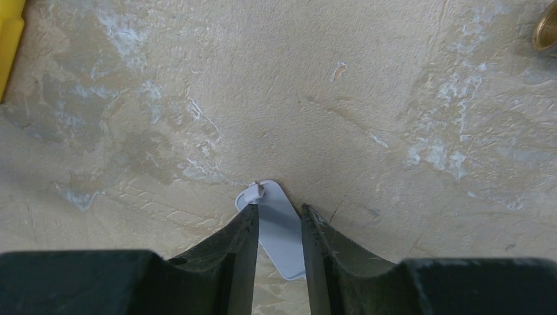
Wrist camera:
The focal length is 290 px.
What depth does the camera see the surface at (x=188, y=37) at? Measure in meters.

Estimated at 0.132 m.

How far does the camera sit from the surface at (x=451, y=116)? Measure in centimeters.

The surface at (x=451, y=116) sits about 12.7 cm away.

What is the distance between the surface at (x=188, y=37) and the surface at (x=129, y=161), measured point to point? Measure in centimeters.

7.6 cm

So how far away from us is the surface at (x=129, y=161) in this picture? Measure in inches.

Looks like 6.2 in.

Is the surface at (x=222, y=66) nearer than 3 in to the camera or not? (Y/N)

N

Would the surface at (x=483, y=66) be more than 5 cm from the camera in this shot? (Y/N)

Y

